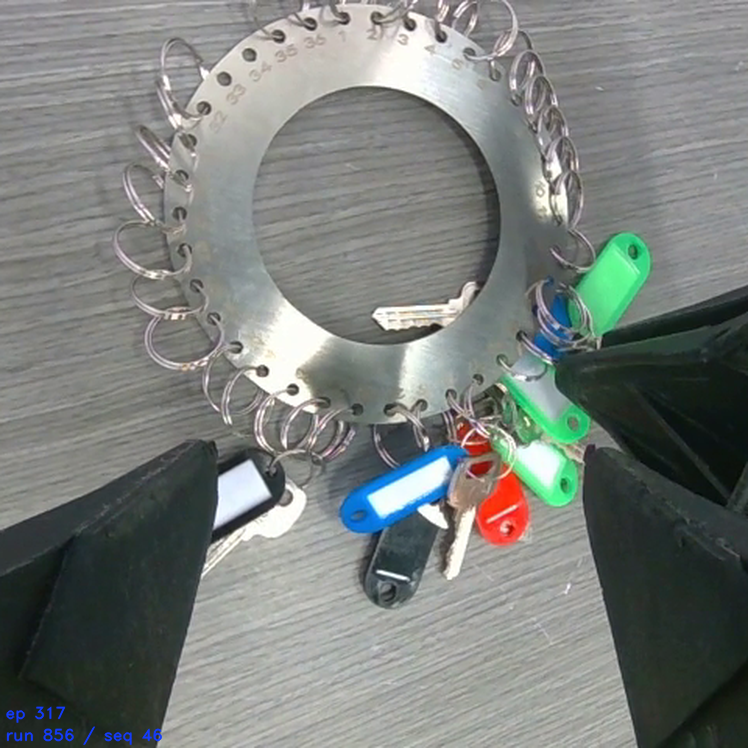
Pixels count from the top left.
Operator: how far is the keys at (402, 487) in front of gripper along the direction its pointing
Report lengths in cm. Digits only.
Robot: 3.5
